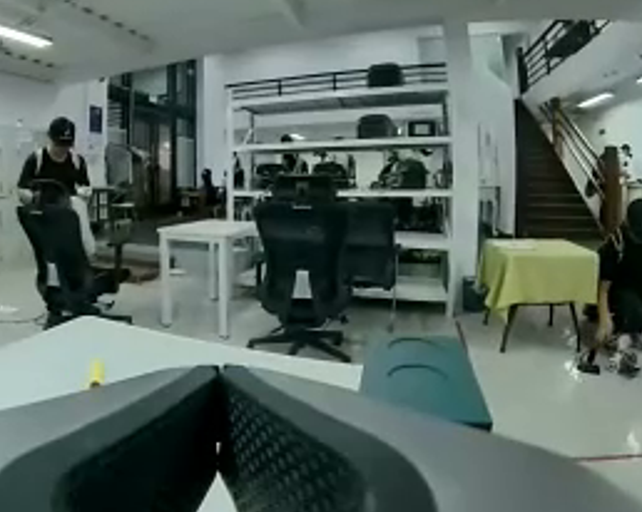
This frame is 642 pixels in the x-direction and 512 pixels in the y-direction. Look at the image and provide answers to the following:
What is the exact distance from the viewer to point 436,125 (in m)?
3.193

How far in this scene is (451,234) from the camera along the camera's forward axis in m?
3.396

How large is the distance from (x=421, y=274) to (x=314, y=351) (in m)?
1.739

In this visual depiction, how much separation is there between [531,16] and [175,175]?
16.681 feet

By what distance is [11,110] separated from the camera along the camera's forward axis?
3731 mm

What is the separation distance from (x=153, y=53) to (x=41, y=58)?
1775mm

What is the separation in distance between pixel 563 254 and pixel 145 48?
4.705 m

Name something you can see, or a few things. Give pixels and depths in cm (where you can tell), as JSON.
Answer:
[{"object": "box", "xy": [426, 376], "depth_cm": 51.7}, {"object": "screwdriver", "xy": [93, 376]}]

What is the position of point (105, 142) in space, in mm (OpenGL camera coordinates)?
(-3159, 1644, -4777)

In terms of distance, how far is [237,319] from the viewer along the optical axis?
3025 mm

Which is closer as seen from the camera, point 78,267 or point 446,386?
point 446,386

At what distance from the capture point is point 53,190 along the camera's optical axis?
182.5 cm

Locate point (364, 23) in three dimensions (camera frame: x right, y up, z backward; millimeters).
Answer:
(535, 2285, -3392)

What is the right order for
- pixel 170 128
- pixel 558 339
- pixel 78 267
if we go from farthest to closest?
pixel 170 128 → pixel 558 339 → pixel 78 267

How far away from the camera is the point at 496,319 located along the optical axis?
315.8 cm

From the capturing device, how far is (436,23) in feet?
10.984

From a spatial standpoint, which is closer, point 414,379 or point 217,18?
point 414,379

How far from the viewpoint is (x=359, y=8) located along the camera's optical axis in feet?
10.993
